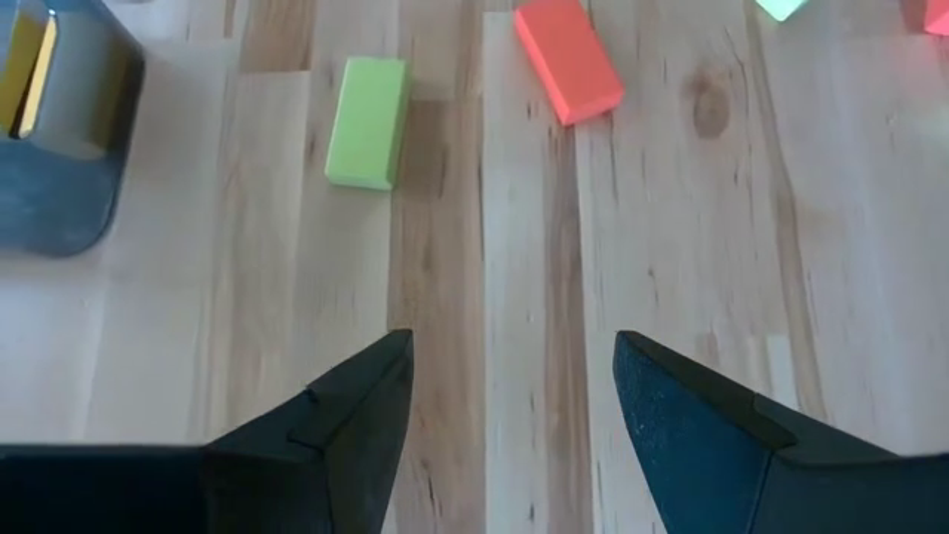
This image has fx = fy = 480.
In reality, the green bar @ x=365, y=101 is 3.1 cm wide.
From the red bar @ x=568, y=77 to the green bar @ x=365, y=101 it is 9.4 cm.
Based on the photo, the length of the green bar @ x=365, y=101 is estimated at 6.3 cm.
